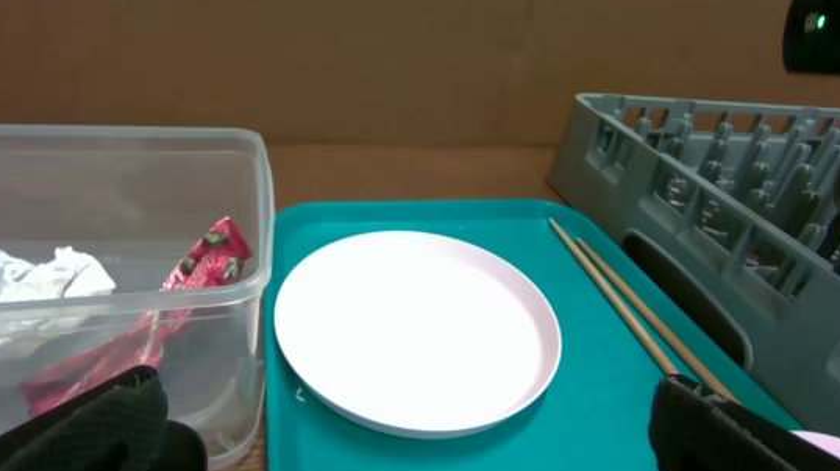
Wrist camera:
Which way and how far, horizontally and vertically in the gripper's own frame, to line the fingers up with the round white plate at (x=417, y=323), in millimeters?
To line the gripper up with the round white plate at (x=417, y=323) in its own frame, it should move 5 millimeters right and 147 millimeters down.
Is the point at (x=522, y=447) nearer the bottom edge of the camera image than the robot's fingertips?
Yes.
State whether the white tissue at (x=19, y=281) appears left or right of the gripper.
With respect to the fingers, the white tissue at (x=19, y=281) is located on the left.
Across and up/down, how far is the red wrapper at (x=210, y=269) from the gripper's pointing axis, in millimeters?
The alignment correction needed for the red wrapper at (x=210, y=269) in the gripper's own frame is 115 millimeters left and 84 millimeters down.
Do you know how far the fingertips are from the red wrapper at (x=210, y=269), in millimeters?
Distance from the claw tips to the red wrapper at (x=210, y=269) is estimated at 227 millimeters.
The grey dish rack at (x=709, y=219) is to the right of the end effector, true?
Yes.
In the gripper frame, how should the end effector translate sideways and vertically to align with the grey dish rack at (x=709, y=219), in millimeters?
To center the grey dish rack at (x=709, y=219) on the tool axis, the gripper moves 230 millimeters right and 101 millimeters down.
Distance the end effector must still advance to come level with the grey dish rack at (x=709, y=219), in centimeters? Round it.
Along the gripper's pointing direction, the grey dish rack at (x=709, y=219) lies ahead of the fingertips by 28 centimeters.
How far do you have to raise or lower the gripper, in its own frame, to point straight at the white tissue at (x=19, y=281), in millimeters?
The gripper's vertical error to the white tissue at (x=19, y=281), expressed in its own frame, is 89 millimeters down.
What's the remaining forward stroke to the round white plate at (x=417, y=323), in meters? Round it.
To be level with the round white plate at (x=417, y=323), the gripper must still advance 0.21 meters.
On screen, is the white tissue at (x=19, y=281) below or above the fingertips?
In the image, the white tissue at (x=19, y=281) is above the fingertips.
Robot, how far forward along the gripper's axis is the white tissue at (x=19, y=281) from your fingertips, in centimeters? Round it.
Measured along the approach axis, the fingertips are short of the white tissue at (x=19, y=281) by 17 centimeters.
